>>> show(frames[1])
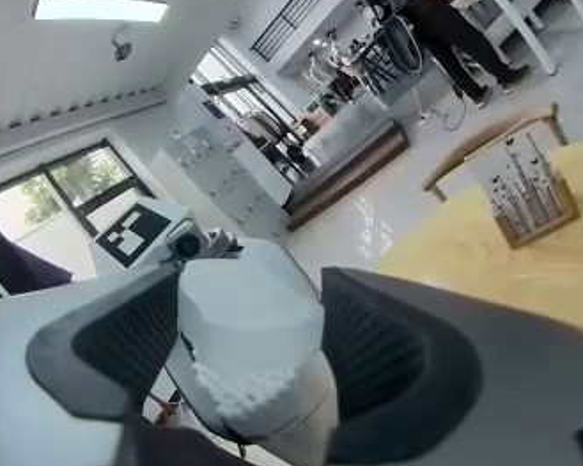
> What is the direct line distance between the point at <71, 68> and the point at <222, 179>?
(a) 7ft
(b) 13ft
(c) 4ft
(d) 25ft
(a) 7ft
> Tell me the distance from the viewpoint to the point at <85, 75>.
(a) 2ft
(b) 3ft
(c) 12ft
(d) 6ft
(d) 6ft
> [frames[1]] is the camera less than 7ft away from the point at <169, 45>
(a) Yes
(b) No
(b) No
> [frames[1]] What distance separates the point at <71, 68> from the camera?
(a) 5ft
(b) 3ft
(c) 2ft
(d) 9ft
(a) 5ft
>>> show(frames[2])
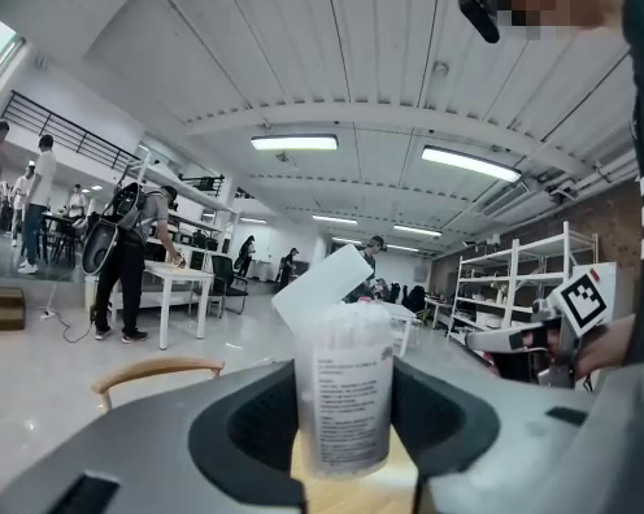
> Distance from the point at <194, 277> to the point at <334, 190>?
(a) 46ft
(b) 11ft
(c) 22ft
(b) 11ft
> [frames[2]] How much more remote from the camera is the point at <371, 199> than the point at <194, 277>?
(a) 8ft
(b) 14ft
(a) 8ft
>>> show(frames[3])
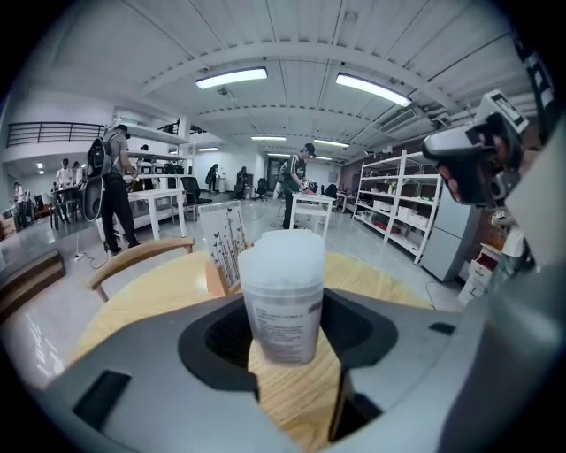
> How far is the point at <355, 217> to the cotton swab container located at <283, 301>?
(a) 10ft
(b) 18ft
(b) 18ft
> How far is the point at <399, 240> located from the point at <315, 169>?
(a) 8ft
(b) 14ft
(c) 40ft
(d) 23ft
(b) 14ft
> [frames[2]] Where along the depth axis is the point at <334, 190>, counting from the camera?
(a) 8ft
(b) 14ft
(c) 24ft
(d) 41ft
(b) 14ft
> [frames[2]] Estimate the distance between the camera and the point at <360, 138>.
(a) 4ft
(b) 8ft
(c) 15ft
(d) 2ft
(b) 8ft
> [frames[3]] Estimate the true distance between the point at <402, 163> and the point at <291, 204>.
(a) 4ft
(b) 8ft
(b) 8ft
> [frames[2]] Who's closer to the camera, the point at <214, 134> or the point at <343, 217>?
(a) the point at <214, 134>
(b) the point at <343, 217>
(a) the point at <214, 134>
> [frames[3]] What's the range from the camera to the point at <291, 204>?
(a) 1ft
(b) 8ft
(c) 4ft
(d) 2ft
(b) 8ft
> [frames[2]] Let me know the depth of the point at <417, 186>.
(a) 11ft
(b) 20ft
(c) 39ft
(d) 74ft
(a) 11ft
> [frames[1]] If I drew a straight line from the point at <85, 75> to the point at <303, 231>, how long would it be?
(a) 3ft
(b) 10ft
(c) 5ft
(b) 10ft
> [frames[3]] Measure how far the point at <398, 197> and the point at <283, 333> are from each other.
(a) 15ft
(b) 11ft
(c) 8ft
(b) 11ft
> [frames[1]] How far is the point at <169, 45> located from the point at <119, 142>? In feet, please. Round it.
5ft
